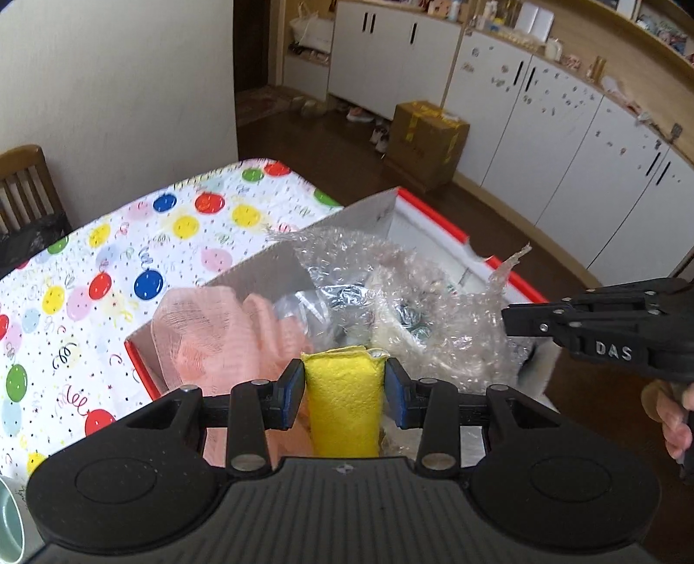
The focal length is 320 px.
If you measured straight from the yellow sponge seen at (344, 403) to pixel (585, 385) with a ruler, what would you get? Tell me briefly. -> Somewhere around 60.4 inches.
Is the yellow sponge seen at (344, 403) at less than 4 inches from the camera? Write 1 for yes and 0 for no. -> 0
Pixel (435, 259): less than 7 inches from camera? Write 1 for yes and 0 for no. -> 0
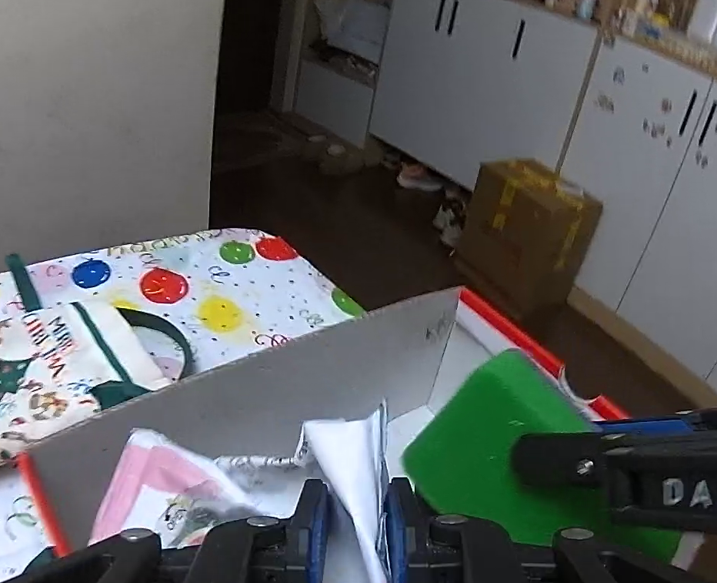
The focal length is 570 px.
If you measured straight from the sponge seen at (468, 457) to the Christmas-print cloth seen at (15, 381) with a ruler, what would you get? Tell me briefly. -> Somewhere around 12.4 inches.
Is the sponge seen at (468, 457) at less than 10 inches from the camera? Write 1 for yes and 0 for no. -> 1
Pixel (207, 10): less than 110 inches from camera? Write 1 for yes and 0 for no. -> 1
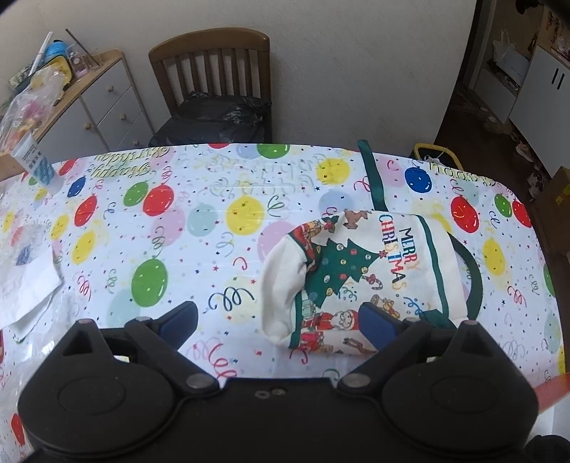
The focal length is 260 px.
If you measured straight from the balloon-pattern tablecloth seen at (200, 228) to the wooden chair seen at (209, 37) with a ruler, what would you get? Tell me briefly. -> Somewhere around 30.4 inches.
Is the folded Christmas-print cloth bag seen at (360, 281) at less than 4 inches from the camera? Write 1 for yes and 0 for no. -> 0
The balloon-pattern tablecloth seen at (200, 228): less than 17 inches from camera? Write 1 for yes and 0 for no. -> 1
